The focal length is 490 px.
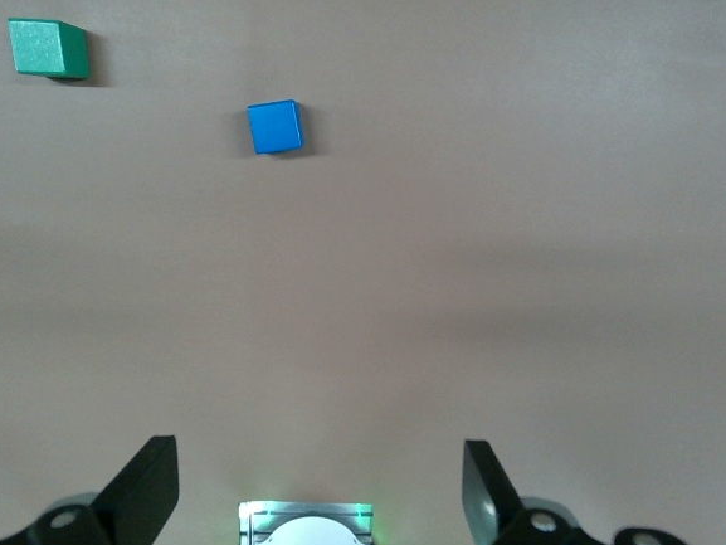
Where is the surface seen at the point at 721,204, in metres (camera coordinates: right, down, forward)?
(0.445, -0.084, 0.603)

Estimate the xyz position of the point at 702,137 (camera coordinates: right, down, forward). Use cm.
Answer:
(40.4, -16.0, 57.8)

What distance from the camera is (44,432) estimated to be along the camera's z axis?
0.652 metres

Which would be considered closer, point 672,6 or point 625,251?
point 672,6

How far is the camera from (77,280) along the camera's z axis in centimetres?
59.3

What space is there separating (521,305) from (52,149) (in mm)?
594

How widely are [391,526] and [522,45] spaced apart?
672 mm

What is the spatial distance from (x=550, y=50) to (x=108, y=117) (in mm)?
501

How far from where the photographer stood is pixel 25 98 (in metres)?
0.531

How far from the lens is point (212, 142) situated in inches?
21.83

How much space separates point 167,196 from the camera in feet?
1.869

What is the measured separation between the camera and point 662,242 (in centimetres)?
61.4

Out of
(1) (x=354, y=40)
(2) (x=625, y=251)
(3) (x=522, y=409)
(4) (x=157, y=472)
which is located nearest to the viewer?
(4) (x=157, y=472)

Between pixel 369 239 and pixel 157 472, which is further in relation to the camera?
pixel 369 239

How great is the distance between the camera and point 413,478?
70.0cm

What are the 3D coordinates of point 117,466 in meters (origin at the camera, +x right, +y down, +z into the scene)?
(-0.344, 0.272, 0.673)

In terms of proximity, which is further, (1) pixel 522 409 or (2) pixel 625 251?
(1) pixel 522 409

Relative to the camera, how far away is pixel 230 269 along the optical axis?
23.57 inches

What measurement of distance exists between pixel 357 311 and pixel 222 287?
17.3 cm

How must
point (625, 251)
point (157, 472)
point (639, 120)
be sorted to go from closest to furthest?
point (157, 472) → point (639, 120) → point (625, 251)

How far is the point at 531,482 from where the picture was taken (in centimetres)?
71.2

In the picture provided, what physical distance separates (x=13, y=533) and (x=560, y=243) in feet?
2.846

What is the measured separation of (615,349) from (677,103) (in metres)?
0.314
